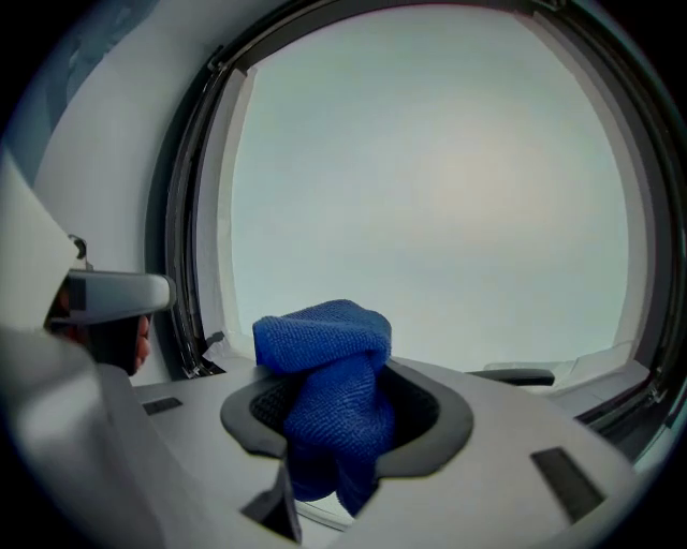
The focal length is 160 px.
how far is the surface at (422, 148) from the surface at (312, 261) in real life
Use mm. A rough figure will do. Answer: 181mm
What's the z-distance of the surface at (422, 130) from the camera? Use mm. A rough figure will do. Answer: 135mm
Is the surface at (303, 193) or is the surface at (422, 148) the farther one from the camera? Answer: The surface at (303, 193)
